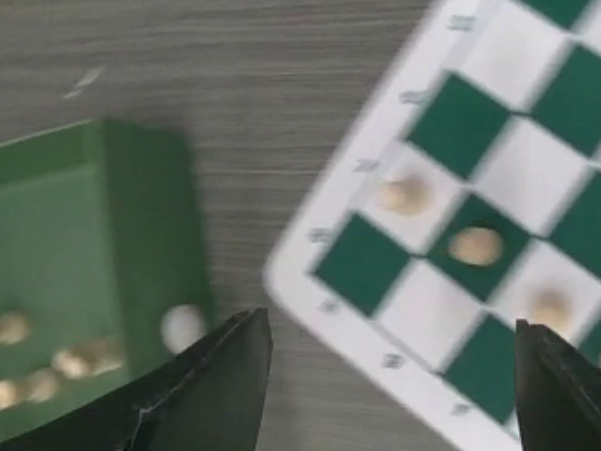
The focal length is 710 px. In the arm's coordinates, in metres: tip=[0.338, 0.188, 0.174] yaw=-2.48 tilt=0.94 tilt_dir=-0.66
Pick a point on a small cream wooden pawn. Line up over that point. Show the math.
Small cream wooden pawn: pixel (476, 247)
Going straight down, the gripper lands at: (509, 302)
Offset right in the picture: about -0.013 m
Offset up in the picture: about 0.023 m
Picture right, in the arm's axes = (cos(yaw), sin(yaw)) = (cos(-2.48), sin(-2.48)) = (-0.789, -0.614)
Picture up, in the arm's axes = (-sin(yaw), cos(yaw)) = (0.614, -0.789)
Move = offset right * picture right + offset up * picture up = -0.013 * (-0.789, -0.614) + 0.023 * (0.614, -0.789) = (0.024, -0.010) m
New position = tip + move = (0.338, 0.188) + (0.024, -0.010) = (0.362, 0.178) m
Length of the move = sqrt(0.024^2 + (-0.010)^2) = 0.026 m
Lined up before the move (within 0.02 m)? 0.026 >= 0.02, so no
